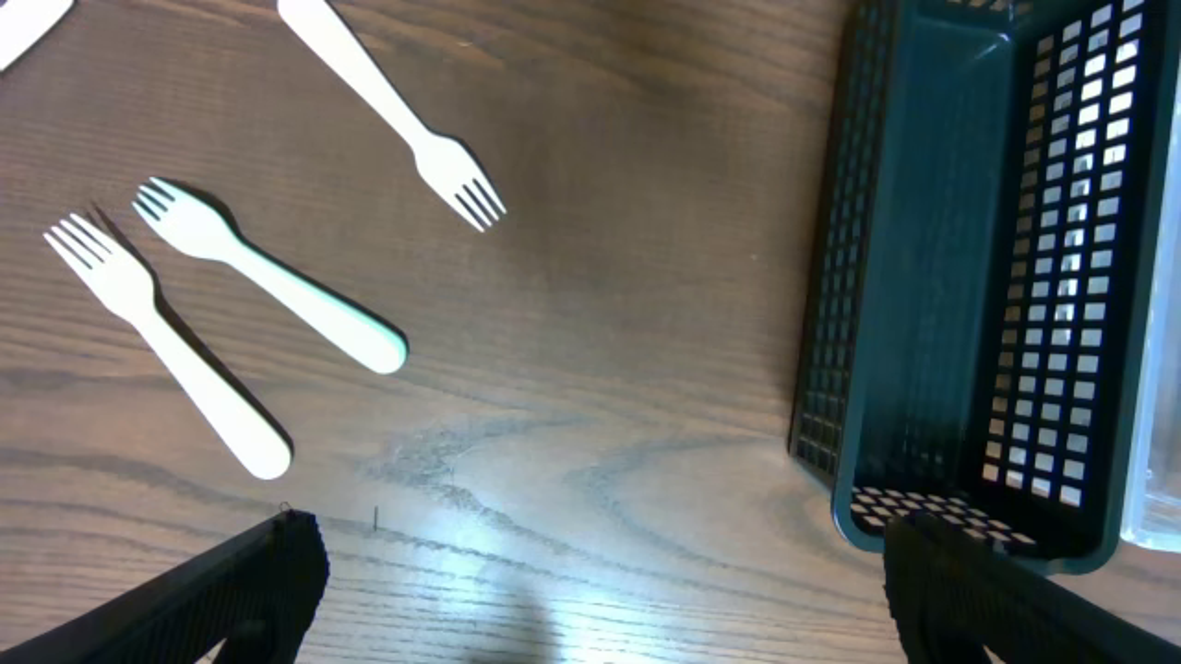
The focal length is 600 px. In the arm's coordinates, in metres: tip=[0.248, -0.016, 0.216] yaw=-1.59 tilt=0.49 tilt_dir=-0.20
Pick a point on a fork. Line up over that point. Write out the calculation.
Fork: at (113, 273)
Spot straight below the gripper: (552, 407)
Error right in the picture ≈ -0.223 m
Error up in the picture ≈ 0.068 m
Picture right, in the arm's axes = (cos(yaw), sin(yaw)) = (cos(-1.59), sin(-1.59)) = (-0.019, -1.000)
Picture up, in the arm's axes = (-sin(yaw), cos(yaw)) = (1.000, -0.019)
Move = error right × picture right + error up × picture up = -0.223 × (-0.019, -1.000) + 0.068 × (1.000, -0.019) = (0.072, 0.222) m
Target = tip + move = (0.248, -0.016) + (0.072, 0.222) = (0.320, 0.206) m
Length of the move = √(0.072² + 0.222²) = 0.233 m
Already lined up (within 0.02 m)? 0.233 ≥ 0.02, so no
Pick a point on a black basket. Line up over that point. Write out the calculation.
Black basket: at (1006, 98)
Spot straight below the gripper: (552, 407)
Error right in the picture ≈ 0.259 m
Error up in the picture ≈ 0.176 m
Picture right, in the arm's axes = (cos(yaw), sin(yaw)) = (cos(-1.59), sin(-1.59)) = (-0.019, -1.000)
Picture up, in the arm's axes = (-sin(yaw), cos(yaw)) = (1.000, -0.019)
Move = error right × picture right + error up × picture up = 0.259 × (-0.019, -1.000) + 0.176 × (1.000, -0.019) = (0.171, -0.262) m
Target = tip + move = (0.248, -0.016) + (0.171, -0.262) = (0.419, -0.278) m
Length of the move = √(0.171² + (-0.262)²) = 0.313 m
Already lined up (within 0.02 m)? 0.313 ≥ 0.02, so no
